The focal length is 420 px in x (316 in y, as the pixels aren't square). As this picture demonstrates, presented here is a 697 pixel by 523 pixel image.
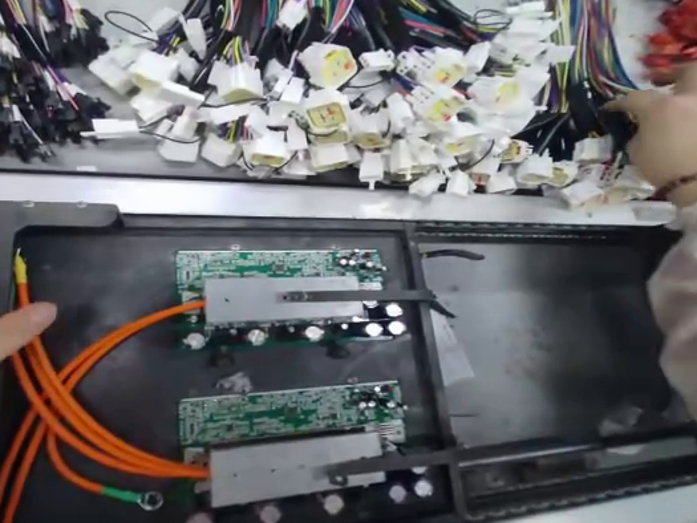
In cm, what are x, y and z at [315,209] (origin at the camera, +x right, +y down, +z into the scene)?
(-3.0, -5.7, 34.1)

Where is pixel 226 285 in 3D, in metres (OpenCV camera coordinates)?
(-0.082, 0.021, 0.266)

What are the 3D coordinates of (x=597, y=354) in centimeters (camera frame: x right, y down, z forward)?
(29.0, 14.7, 56.0)

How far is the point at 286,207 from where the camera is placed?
33.0 centimetres

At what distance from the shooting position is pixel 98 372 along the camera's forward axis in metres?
0.251

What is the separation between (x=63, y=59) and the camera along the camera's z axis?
28.3cm

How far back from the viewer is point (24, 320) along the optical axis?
18.1 centimetres

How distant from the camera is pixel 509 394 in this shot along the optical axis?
0.505 meters

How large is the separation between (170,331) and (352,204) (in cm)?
19.9

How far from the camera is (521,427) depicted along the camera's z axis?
0.493 m

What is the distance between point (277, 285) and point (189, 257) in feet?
0.242

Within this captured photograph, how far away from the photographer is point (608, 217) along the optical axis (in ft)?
1.524

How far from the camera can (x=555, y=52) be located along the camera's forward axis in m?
0.378

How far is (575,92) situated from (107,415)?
55.2 centimetres

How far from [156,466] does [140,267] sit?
0.166m

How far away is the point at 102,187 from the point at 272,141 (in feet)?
0.454

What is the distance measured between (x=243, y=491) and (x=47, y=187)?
0.305 m

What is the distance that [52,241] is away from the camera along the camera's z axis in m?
0.253
